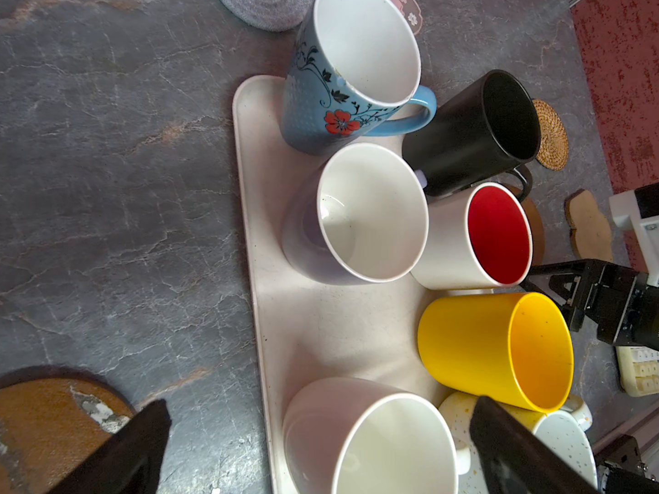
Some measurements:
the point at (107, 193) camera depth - 20.5 centimetres
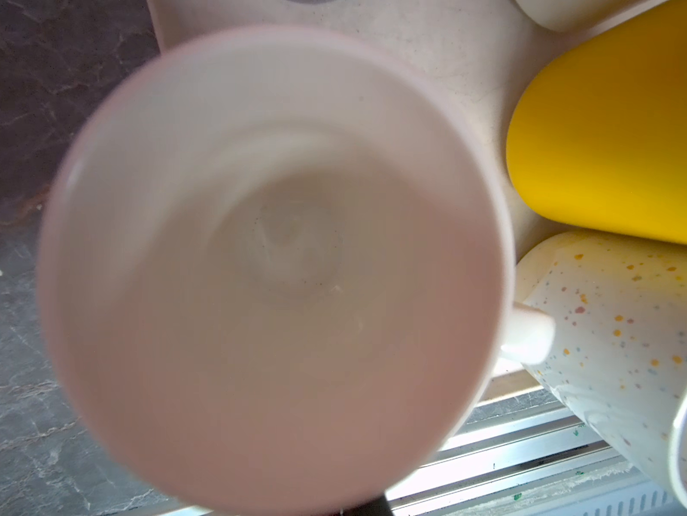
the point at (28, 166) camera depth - 12.9 centimetres
